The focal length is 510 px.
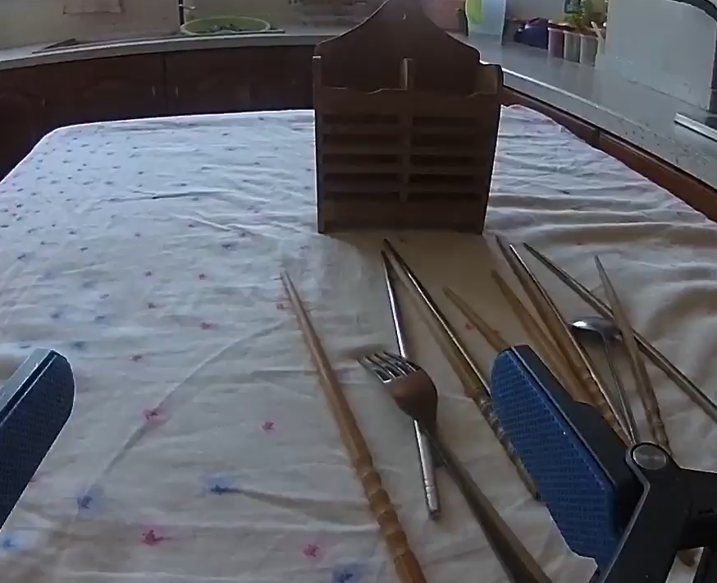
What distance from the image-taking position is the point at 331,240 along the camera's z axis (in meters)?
0.394

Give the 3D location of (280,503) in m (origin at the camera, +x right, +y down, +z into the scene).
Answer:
(-0.029, 0.090, 0.198)

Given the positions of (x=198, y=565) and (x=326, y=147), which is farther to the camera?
(x=326, y=147)

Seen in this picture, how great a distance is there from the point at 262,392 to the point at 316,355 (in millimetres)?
39

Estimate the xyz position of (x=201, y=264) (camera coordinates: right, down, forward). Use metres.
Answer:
(-0.112, -0.018, 0.352)

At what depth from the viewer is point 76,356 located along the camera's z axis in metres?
0.255

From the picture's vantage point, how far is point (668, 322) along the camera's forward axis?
310mm

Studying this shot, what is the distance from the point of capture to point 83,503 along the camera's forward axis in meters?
0.179

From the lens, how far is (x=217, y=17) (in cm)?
155.6

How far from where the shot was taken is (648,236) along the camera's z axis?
0.422m

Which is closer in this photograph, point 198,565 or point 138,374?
point 198,565

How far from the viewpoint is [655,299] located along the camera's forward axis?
1.095ft

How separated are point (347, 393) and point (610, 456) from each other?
18.9 cm

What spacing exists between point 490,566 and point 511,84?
0.886m

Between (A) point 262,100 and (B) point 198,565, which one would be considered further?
(A) point 262,100

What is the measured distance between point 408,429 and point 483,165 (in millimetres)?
234

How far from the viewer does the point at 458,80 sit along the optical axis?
15.87 inches

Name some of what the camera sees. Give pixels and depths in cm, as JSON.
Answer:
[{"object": "slatted wooden utensil holder", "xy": [408, 143], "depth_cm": 37.2}, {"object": "fork", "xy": [406, 389], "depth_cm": 25.2}, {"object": "spoon", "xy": [596, 328], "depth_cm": 30.7}, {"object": "table", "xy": [139, 241], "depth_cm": 36.9}]
